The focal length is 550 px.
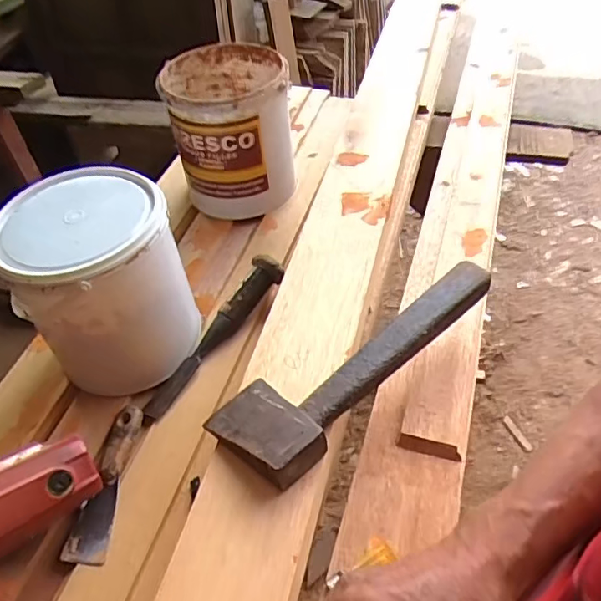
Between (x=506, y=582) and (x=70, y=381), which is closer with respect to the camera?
(x=506, y=582)

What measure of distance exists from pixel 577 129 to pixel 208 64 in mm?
2183

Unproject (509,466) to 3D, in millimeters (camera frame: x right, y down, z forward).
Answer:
(526, 419, 1384)

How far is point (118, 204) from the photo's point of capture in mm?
569

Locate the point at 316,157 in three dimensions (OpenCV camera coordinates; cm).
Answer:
(2.6, -23.7, 91.1)

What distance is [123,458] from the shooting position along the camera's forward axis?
1.887ft

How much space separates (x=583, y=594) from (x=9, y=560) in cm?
47.7

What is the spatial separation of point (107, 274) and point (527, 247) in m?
1.761

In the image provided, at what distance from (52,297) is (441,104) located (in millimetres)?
2445

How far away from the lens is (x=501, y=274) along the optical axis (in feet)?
5.981

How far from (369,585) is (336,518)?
1028 millimetres

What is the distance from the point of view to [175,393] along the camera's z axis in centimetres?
62.4

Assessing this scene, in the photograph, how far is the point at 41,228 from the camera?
0.543 meters

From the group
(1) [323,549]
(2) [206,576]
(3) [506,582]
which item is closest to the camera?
(3) [506,582]

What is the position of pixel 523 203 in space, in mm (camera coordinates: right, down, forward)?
(875, -380, 2154)

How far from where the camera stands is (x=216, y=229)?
0.838m

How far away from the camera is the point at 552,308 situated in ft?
5.734

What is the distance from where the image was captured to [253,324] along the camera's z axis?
682 millimetres

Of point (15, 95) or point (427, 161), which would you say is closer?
point (427, 161)

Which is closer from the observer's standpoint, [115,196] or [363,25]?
[115,196]

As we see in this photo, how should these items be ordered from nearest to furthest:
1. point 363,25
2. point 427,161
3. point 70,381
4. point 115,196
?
point 115,196 < point 70,381 < point 427,161 < point 363,25

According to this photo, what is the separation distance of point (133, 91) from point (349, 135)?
1.234m

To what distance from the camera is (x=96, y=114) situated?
1160 mm
